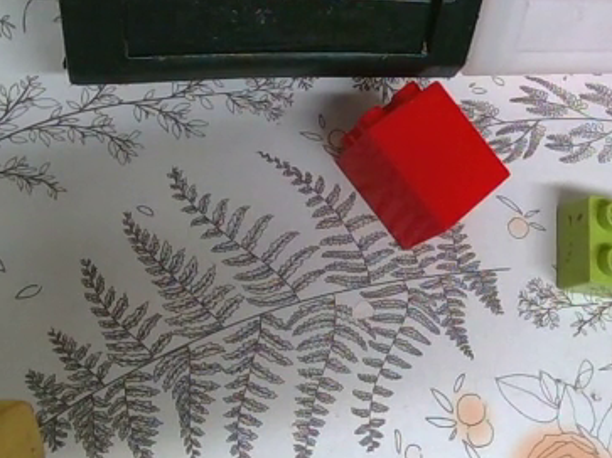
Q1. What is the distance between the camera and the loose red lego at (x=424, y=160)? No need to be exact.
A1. 8 inches

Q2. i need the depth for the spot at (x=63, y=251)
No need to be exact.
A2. 8 inches

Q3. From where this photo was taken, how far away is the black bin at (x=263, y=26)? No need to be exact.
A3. 7 inches

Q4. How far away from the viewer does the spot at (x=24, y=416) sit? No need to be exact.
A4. 4 inches

